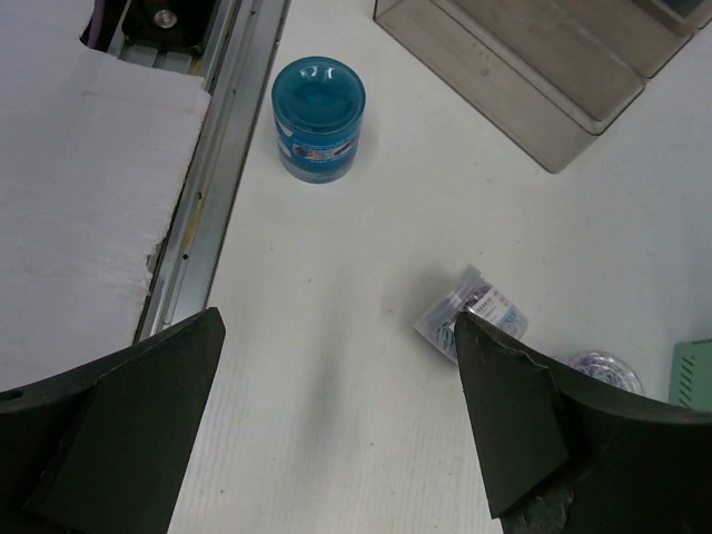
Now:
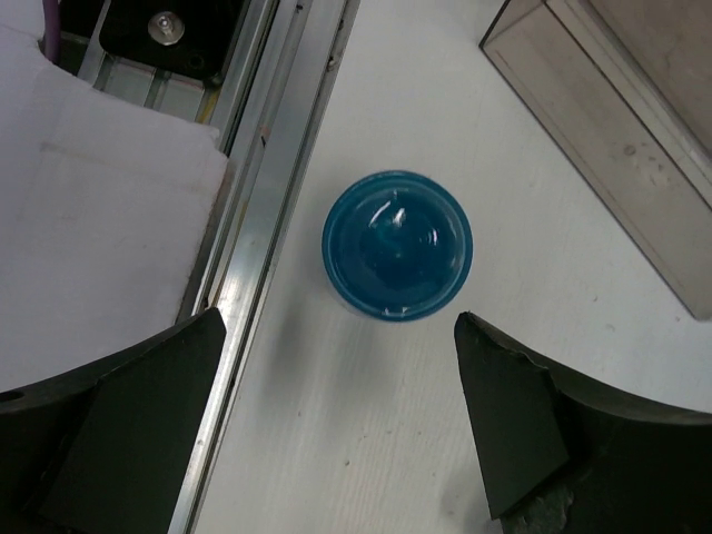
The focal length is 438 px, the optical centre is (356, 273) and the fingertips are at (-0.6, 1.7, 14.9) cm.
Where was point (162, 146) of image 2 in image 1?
[165, 89]
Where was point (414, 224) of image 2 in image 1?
[334, 80]
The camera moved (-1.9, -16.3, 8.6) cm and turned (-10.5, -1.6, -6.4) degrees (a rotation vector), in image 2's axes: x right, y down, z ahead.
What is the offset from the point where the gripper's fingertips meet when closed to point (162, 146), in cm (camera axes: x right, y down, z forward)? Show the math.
Same point in image 1: (165, 89)
Lens distortion: small
Without the rotation = (165, 89) rotated by (10.5, 1.6, 6.4) degrees = (188, -34)
Parallax in y = -34 − 146 = -180 px
Pixels from centre = -34 − 273 = -307 px
Depth = (focal length × move down − pixels from centre × move ahead) / parallax = (438 × (-16.3) − (-307) × 8.6) / (-180) = (-7139.4 − (-2640.2)) / (-180) = -4499.2 / (-180) = 25.0 cm
Right of the camera = (x − centre x) × depth / focal length = (162 − 356) × 25.0 / 438 = -11.1 cm
Down from the camera = (y − centre y) × depth / focal length = (146 − 273) × 25.0 / 438 = -7.2 cm
Offset = (right, down, depth) − fingertips = (-11.1, -7.2, 25.0) − (-0.6, 1.7, 14.9) = (-10.5, -8.9, 10.1) cm
Between the fingers? no
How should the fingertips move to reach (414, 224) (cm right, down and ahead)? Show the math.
Same point in image 1: (334, 80)
Lens distortion: small
Without the rotation = (334, 80) rotated by (10.5, 1.6, 6.4) degrees = (373, -26)
Parallax in y = -26 − 224 = -250 px
Pixels from centre = -26 − 273 = -299 px
Depth = (focal length × move down − pixels from centre × move ahead) / parallax = (438 × (-16.3) − (-299) × 8.6) / (-250) = (-7139.4 − (-2571.4)) / (-250) = -4568 / (-250) = 18.3 cm
Right of the camera = (x − centre x) × depth / focal length = (414 − 356) × 18.3 / 438 = 2.4 cm
Down from the camera = (y − centre y) × depth / focal length = (224 − 273) × 18.3 / 438 = -2.0 cm
Offset = (right, down, depth) − fingertips = (2.4, -2.0, 18.3) − (-0.6, 1.7, 14.9) = (3.0, -3.7, 3.4) cm
Between the fingers? no
